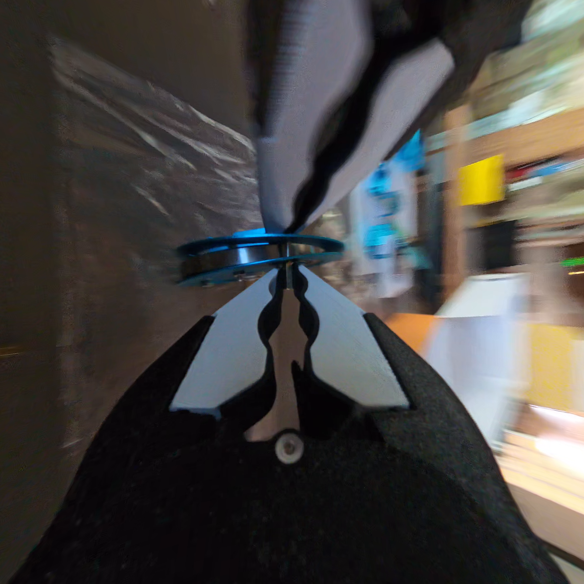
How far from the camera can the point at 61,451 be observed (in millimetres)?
150

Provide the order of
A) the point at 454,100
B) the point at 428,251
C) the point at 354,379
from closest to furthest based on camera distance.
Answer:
1. the point at 354,379
2. the point at 454,100
3. the point at 428,251

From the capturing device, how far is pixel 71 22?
5.58 inches

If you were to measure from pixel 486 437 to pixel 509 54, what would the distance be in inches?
180.74

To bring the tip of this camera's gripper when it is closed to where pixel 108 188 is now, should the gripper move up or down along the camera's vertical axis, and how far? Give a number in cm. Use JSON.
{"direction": "up", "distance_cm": 5.2}

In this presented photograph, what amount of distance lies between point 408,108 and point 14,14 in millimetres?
203

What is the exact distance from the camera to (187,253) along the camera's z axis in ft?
0.46

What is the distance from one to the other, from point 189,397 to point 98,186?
162 millimetres

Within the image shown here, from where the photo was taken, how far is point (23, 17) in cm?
12.8

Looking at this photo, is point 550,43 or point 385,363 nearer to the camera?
point 385,363

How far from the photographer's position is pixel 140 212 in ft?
0.57

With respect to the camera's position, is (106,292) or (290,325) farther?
(290,325)

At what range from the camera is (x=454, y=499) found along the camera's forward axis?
0.04m

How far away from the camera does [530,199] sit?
3616 millimetres

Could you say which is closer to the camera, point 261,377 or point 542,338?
point 261,377

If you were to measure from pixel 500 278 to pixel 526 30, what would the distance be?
14.260 feet

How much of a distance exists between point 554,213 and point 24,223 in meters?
6.69

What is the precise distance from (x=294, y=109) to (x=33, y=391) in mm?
197

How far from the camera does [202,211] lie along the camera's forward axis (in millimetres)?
208

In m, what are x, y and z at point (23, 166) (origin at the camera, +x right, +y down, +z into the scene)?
(-0.144, -0.067, 0.132)

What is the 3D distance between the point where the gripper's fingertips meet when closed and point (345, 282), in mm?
247

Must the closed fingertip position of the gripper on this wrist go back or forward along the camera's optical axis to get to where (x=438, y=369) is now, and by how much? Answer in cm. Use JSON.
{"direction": "forward", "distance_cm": 38.6}

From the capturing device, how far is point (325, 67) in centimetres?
7.5

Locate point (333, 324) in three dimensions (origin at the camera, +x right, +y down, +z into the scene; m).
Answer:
(0.015, 0.012, 0.090)

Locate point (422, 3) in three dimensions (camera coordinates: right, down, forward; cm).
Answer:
(4.1, -8.9, 7.6)

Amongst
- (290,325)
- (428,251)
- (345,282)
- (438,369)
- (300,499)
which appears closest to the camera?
(300,499)

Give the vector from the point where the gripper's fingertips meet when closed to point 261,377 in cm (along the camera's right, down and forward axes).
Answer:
(-0.8, 4.0, -8.1)
